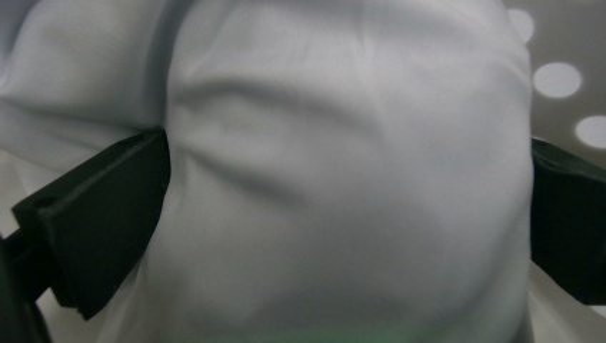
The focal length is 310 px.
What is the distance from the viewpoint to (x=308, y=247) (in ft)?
0.22

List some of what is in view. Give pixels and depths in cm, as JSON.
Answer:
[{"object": "cloth", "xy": [343, 107], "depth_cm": 6.6}]

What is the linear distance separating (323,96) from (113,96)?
5.7 cm

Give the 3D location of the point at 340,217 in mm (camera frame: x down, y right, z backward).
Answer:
(10, 8, -65)

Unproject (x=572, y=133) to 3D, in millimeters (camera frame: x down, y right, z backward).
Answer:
(-17, 119, -136)

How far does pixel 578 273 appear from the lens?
0.216ft

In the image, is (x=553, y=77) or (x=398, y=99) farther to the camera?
(x=553, y=77)

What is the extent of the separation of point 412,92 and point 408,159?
1.5 cm

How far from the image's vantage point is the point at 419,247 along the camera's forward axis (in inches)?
2.51

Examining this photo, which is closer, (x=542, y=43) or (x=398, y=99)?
(x=398, y=99)

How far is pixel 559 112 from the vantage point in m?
0.14

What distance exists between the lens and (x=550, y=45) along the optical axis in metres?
0.14

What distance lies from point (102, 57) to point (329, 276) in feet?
0.25

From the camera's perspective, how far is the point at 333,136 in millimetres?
66

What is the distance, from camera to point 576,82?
0.14 metres

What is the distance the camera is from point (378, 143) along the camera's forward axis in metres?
0.06

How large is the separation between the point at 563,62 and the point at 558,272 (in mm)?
121

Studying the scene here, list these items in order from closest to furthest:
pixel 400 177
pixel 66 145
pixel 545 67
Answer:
pixel 400 177
pixel 66 145
pixel 545 67
